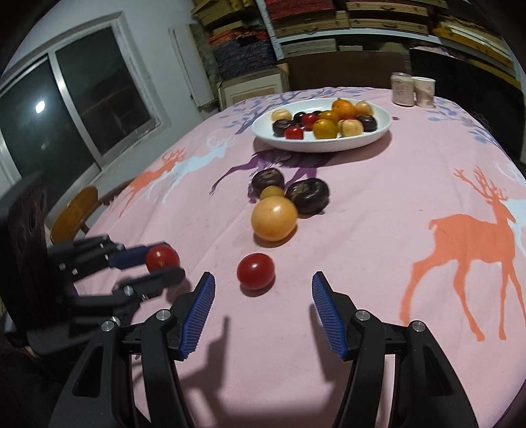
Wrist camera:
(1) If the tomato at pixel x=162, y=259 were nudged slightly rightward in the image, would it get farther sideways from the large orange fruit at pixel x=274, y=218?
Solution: no
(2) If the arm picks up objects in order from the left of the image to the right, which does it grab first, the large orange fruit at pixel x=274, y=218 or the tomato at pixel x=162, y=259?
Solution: the tomato
